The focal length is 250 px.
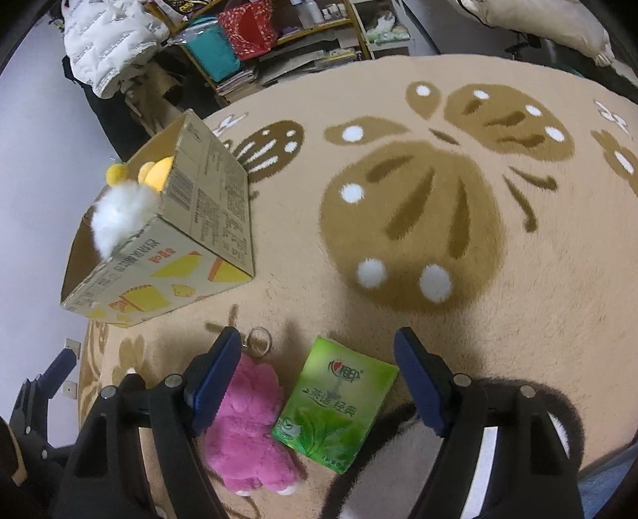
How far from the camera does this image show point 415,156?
204mm

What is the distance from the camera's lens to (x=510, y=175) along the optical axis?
0.529 feet

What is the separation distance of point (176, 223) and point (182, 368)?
156mm

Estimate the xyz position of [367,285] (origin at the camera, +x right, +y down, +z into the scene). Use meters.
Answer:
(0.035, 0.018, 0.177)

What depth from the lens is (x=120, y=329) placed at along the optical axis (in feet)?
0.881

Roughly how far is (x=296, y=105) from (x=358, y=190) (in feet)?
0.721

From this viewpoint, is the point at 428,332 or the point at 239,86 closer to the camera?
the point at 428,332

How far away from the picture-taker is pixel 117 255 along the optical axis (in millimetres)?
133

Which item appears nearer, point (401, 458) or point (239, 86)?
point (401, 458)

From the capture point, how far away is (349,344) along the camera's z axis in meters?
0.164

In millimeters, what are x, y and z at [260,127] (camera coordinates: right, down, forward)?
(-87, -197, 326)

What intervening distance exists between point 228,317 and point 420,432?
0.592ft

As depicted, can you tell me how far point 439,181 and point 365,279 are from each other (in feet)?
0.351

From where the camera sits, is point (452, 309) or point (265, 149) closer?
point (452, 309)

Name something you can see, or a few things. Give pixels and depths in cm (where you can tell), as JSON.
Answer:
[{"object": "key ring", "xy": [250, 425]}, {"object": "green tissue pack", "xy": [335, 405], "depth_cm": 12.4}, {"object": "patterned rug", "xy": [419, 215], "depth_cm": 18.2}, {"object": "white fluffy toy", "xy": [117, 215], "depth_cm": 12.3}, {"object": "cardboard box", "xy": [210, 207], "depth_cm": 17.8}]

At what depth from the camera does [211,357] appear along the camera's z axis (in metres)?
0.087

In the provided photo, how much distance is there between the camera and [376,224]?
19.3 centimetres

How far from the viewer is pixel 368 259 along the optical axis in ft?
0.604
